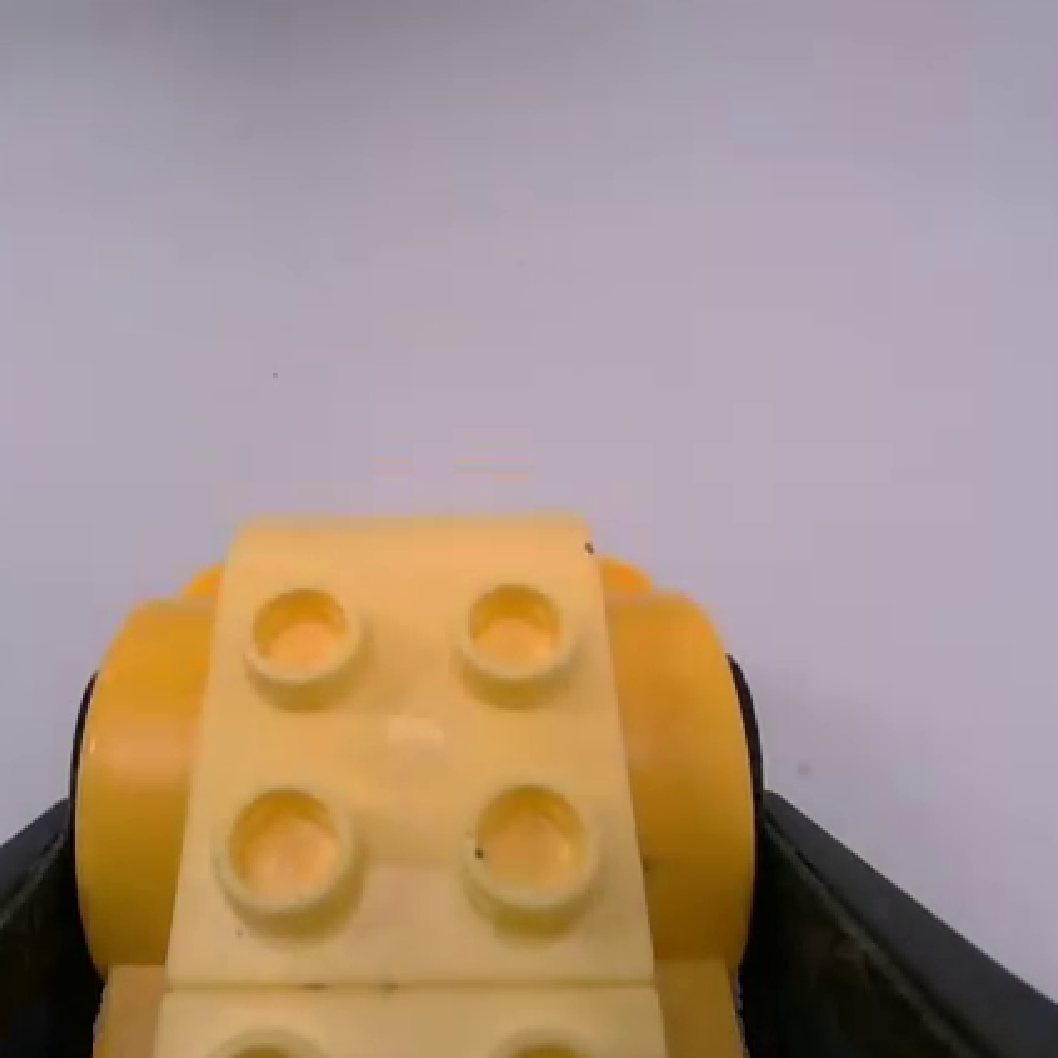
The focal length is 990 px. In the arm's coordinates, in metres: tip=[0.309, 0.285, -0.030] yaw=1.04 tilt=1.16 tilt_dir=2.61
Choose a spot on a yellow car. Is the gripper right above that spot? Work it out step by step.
Yellow car: at (416, 746)
Spot straight below the gripper: (422, 853)
Offset right in the image ≈ -0.001 m
Offset up in the image ≈ -0.003 m
Image right, in the arm's axes = (cos(yaw), sin(yaw)) = (cos(1.04), sin(1.04)) = (0.506, 0.862)
Image up, in the arm's axes = (-sin(yaw), cos(yaw)) = (-0.862, 0.506)
Move = offset right × image right + offset up × image up = -0.001 × (0.506, 0.862) + (-0.003) × (-0.862, 0.506) = (0.002, -0.002) m
Goal = tip + move = (0.309, 0.285) + (0.002, -0.002) = (0.311, 0.283) m
Distance to move = √(0.002² + (-0.002)²) = 0.003 m
Lined up (within 0.02 m)? 0.003 < 0.02, so yes
